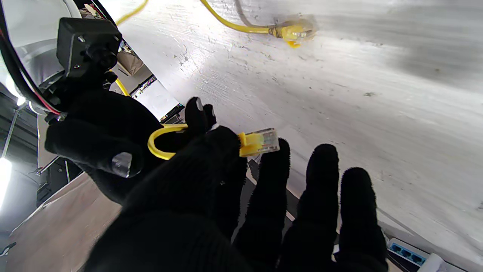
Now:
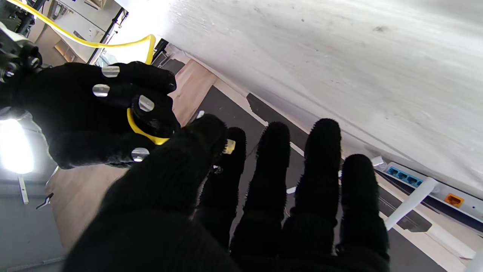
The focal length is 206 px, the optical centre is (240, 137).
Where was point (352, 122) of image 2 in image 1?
hidden
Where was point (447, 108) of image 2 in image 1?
[432, 165]
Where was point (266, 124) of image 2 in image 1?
hidden
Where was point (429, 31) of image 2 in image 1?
[405, 95]
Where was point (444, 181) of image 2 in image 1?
[449, 261]
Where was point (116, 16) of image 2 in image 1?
[142, 82]
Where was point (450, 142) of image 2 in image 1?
[443, 204]
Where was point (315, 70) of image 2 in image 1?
[318, 132]
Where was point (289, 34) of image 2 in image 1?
[298, 99]
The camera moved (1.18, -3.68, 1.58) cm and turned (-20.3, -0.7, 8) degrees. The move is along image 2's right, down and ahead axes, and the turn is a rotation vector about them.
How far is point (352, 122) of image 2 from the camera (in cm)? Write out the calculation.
In image 1: hidden, so can't triangulate
Estimated depth: about 29.1 cm
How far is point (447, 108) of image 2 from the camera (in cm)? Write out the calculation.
In image 1: (432, 165)
Lens distortion: small
With the camera's turn undone = (432, 165) rotated by (20.3, 0.7, -8) degrees = (441, 62)
Shift in y = 62 - 108 = -46 px
Pixels from centre = 62 - 137 = -75 px
Depth = (focal length * move down - pixels from centre * move ahead) / shift = (206 * (-3.68) - (-75) * 1.58) / (-46) = (-758.08 - (-118.5)) / (-46) = -639.58 / (-46) = 13.9 cm
